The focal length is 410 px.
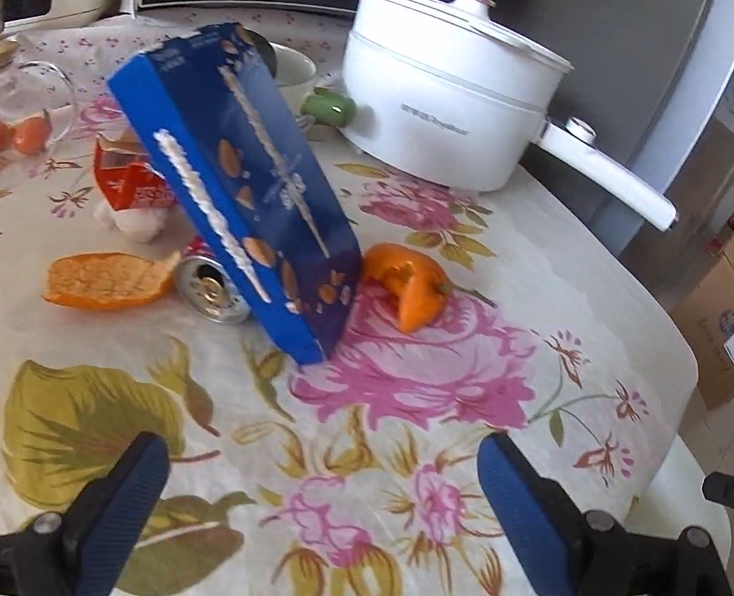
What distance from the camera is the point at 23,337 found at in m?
0.17

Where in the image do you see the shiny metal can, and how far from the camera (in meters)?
(210,290), 0.207 meters

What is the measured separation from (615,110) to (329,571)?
654 mm

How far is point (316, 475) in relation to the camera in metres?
0.18

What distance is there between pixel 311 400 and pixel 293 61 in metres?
0.33

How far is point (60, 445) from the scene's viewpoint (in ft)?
0.47

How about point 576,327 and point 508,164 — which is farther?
point 508,164

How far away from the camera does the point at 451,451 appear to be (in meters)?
0.21

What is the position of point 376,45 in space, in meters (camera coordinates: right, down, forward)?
(0.014, -0.227, 0.313)

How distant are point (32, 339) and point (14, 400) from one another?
4.0 centimetres

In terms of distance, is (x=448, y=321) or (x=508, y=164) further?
(x=508, y=164)

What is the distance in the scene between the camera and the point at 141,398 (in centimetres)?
17.6

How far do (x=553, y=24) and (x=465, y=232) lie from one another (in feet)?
1.62

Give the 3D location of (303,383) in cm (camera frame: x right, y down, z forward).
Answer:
(-3.4, 4.6, 21.1)

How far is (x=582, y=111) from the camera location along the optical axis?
52.9 centimetres

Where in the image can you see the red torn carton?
(126,176)

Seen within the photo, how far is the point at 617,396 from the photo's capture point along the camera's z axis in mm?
273

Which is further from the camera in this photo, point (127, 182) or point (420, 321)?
point (420, 321)

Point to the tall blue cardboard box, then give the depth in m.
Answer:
(241, 191), 0.157 m

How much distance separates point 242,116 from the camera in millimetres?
161
